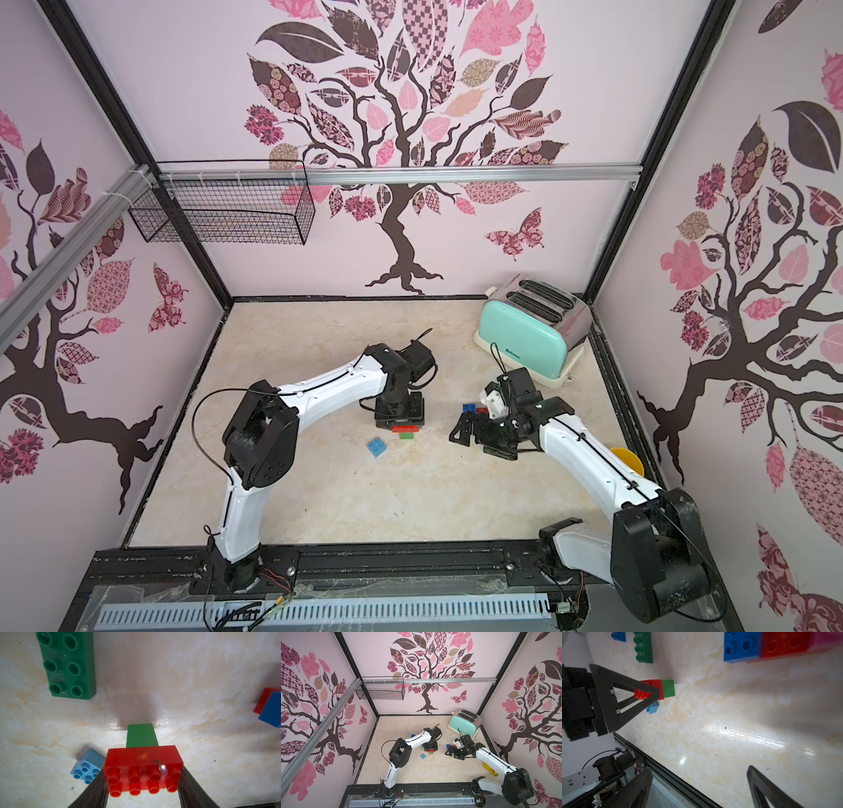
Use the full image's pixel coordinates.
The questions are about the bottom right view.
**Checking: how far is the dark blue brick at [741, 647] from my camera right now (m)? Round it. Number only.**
0.09

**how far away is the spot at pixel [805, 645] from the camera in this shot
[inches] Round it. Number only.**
3

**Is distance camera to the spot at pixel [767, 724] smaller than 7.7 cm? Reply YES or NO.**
NO.

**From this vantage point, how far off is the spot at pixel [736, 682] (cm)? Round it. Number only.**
14

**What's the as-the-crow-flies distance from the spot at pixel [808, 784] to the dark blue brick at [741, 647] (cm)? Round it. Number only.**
17

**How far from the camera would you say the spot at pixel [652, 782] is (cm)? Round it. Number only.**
43

